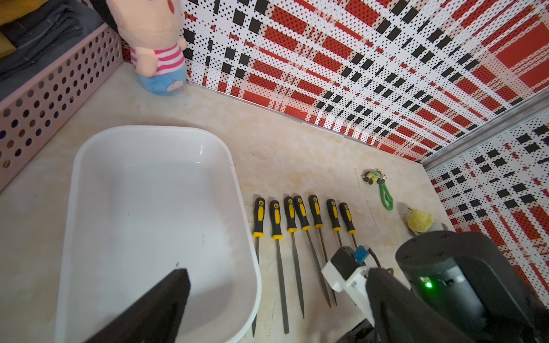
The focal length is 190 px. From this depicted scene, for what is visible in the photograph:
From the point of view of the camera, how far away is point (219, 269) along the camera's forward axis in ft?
0.865

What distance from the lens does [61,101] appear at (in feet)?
0.811

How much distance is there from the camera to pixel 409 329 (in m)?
0.068

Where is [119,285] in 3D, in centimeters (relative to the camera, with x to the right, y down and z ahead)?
(-17.5, 12.0, 21.2)

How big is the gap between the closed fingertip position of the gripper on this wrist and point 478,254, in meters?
0.151

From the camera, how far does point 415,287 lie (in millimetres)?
165

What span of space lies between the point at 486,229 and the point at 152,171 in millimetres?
889

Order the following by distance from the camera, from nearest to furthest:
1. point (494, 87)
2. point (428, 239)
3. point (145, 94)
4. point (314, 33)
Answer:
point (428, 239) < point (145, 94) < point (314, 33) < point (494, 87)

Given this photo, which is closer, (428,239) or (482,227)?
(428,239)

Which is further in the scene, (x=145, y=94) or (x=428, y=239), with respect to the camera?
(x=145, y=94)

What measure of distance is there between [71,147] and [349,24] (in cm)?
48.9

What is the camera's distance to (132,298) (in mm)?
213

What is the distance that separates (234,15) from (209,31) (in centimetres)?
5.8

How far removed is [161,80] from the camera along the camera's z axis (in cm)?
31.8

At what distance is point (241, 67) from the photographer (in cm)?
43.6

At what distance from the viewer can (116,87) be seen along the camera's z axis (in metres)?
0.327

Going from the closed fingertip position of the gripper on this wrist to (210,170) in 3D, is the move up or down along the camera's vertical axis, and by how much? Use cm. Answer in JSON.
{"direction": "up", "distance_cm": 4.9}

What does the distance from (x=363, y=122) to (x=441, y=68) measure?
206 mm

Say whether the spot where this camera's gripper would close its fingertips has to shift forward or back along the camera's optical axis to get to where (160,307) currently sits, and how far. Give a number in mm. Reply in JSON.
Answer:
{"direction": "back", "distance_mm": 21}

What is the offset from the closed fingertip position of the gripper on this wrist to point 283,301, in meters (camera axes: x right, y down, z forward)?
(0.009, 0.129, 0.183)

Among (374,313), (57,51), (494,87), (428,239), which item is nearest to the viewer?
(374,313)

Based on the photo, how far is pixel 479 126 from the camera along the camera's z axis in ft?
2.003

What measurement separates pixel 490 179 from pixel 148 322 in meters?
0.882

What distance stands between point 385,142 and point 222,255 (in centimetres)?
62.4

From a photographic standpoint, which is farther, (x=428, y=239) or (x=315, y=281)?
(x=315, y=281)

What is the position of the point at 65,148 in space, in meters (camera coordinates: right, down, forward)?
(-0.278, -0.026, 0.253)

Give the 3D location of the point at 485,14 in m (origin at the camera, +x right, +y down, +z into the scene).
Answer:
(0.394, -0.276, 0.364)
